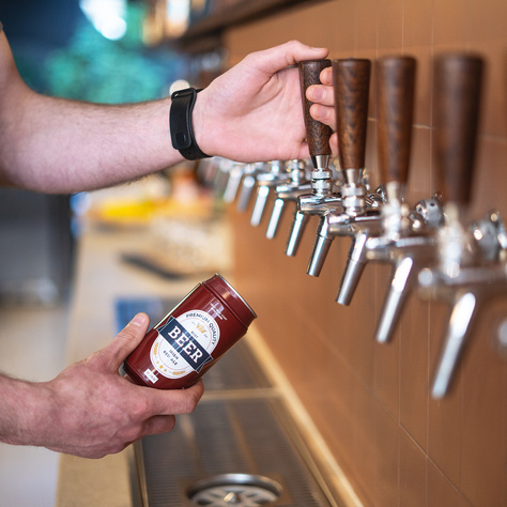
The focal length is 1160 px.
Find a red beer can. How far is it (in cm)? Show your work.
Pixel: (190, 337)
Endpoints: (136, 383), (240, 295)
Span in the image = sqrt((240 - 136)^2 + (383 - 295)^2) = 136 px
Actual span: about 11.7 cm
Distance from the camera = focal length * actual span / span in the image = 1160 * 11.7 / 136 = 99.8 cm
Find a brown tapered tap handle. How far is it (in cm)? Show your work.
Pixel: (457, 122)
Endpoints: (455, 202), (458, 54)
Span in the image = sqrt((458 - 455)^2 + (202 - 54)^2) = 148 px
Actual span: about 8.9 cm
Distance from the camera = focal length * actual span / span in the image = 1160 * 8.9 / 148 = 69.8 cm
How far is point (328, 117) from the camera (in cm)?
96.2
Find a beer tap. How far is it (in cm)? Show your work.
Pixel: (396, 213)
Endpoints: (392, 335), (396, 57)
Span in the image = sqrt((396 - 392)^2 + (335 - 57)^2) = 278 px
Actual span: about 18.2 cm
Distance from the camera = focal length * actual span / span in the image = 1160 * 18.2 / 278 = 75.9 cm
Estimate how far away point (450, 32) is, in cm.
90.7
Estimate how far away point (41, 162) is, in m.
1.398
